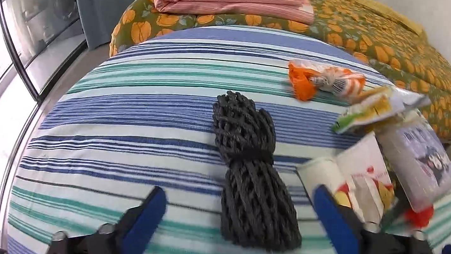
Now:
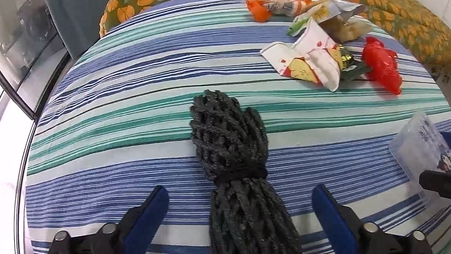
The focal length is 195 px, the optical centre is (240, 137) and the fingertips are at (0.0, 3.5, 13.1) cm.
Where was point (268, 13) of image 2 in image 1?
[313, 89]
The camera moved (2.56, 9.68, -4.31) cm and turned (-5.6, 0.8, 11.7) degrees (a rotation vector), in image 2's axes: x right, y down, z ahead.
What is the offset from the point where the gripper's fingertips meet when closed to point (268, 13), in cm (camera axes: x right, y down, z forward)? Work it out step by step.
Same point in image 1: (313, 89)
Lens distortion: too large to triangulate
Depth: about 25.1 cm
Right of the camera: about 4.3 cm
Down from the camera: about -18.8 cm
Offset = (right, down, depth) - fingertips = (4.3, -18.8, 25.1) - (0.0, 3.5, 13.1) = (4.3, -22.3, 12.0) cm
Between the fingers? no
